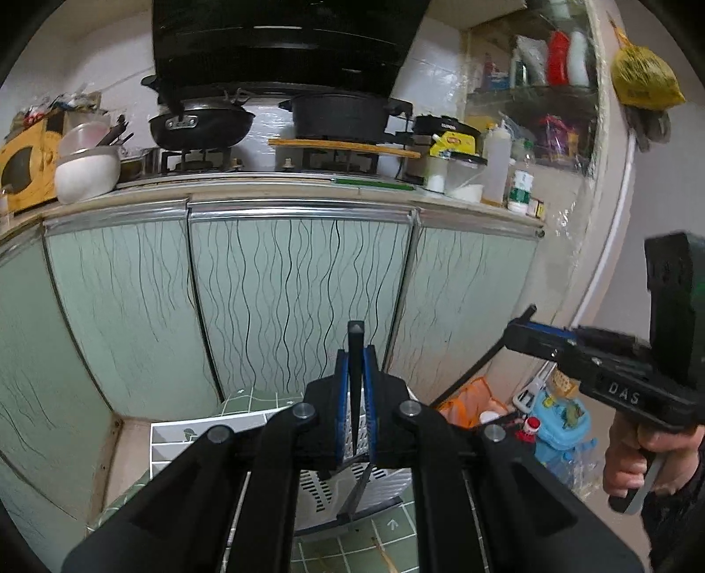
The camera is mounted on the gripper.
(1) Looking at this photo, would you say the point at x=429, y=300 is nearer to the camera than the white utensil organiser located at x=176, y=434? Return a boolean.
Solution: False
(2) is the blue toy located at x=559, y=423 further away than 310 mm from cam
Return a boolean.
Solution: True
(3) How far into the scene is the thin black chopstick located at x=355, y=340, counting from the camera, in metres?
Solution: About 0.109 m.
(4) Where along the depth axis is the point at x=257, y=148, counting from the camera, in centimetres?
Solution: It's about 87.5 cm away.
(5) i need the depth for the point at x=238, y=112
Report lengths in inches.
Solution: 21.6 in or so.
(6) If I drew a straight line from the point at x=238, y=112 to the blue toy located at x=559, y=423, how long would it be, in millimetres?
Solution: My estimate is 1306 mm.
